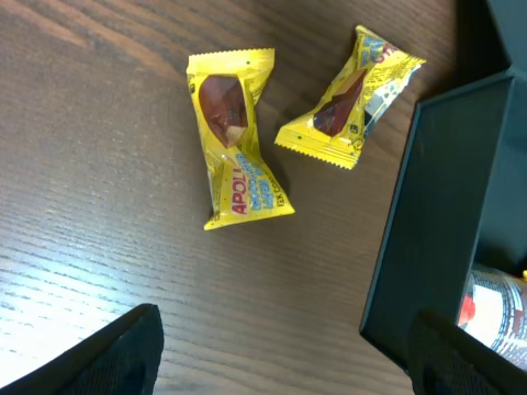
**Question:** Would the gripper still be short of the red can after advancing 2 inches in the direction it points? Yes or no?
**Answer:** yes

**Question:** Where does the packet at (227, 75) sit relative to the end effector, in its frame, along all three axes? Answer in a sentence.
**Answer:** Along the gripper's own axes, the packet at (227, 75) is offset from the fingertips by 1.2 inches to the left, 1.8 inches up and 5.8 inches forward.

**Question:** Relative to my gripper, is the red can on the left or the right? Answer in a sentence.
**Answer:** Relative to the end effector, the red can falls on the right.

